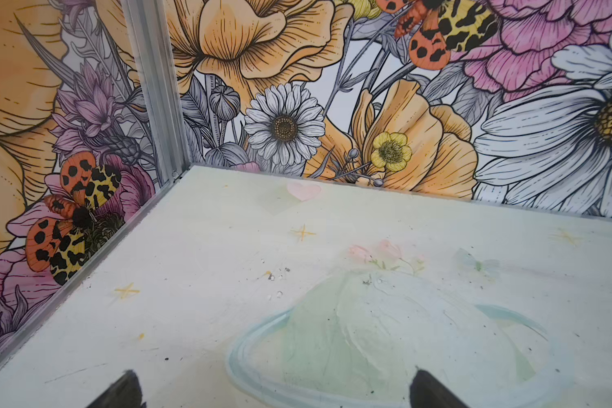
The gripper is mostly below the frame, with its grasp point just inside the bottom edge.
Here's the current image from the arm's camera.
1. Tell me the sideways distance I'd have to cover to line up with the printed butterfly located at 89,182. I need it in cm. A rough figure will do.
The lateral shift required before the jaws line up with the printed butterfly located at 89,182 is 23cm left.
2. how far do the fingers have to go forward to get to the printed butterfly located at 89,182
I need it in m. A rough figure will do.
The along-axis distance from the fingertips to the printed butterfly located at 89,182 works out to 0.27m.
